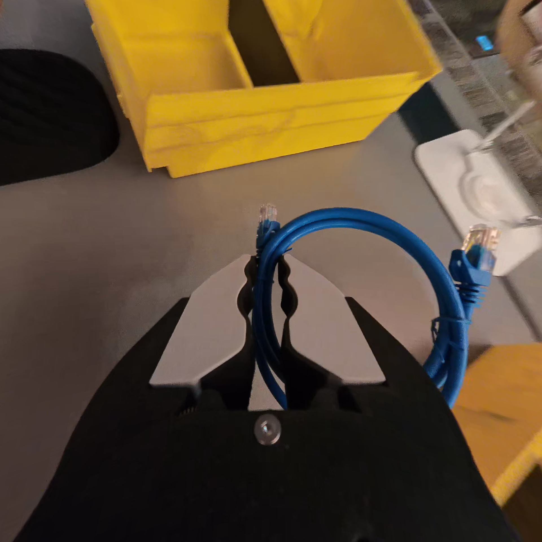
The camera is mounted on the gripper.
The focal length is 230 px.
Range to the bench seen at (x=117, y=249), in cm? 21.1 cm
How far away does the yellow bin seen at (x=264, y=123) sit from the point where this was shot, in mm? 205 mm
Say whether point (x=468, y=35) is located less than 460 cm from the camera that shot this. yep
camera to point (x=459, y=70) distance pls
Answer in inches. 72.6 in
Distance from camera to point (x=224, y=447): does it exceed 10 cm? nope
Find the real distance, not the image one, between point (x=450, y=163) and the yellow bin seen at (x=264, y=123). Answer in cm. 32.8 cm
